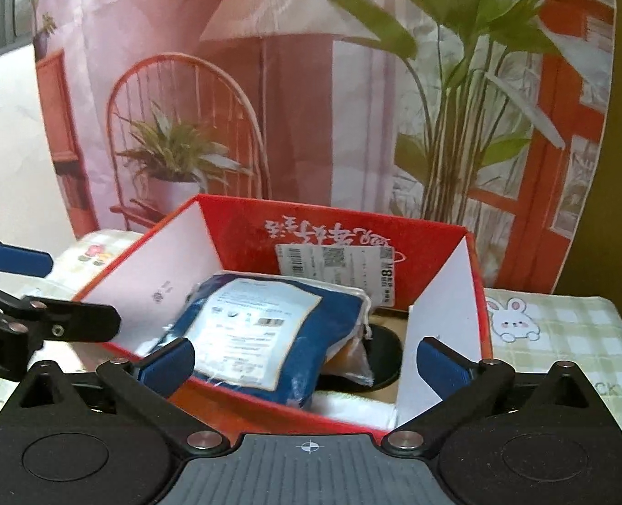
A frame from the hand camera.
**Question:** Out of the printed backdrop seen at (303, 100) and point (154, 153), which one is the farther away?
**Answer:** Point (154, 153)

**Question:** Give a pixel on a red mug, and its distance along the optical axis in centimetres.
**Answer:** Not in view

